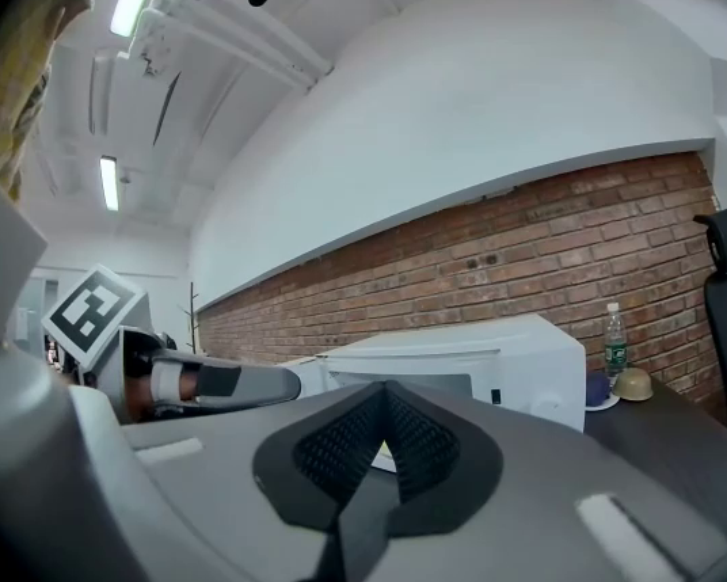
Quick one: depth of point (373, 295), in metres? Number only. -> 0.937
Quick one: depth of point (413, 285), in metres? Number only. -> 0.814
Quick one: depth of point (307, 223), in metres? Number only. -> 1.037
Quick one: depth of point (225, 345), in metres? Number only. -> 2.288
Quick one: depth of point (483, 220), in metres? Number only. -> 0.636
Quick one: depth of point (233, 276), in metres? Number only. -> 1.693
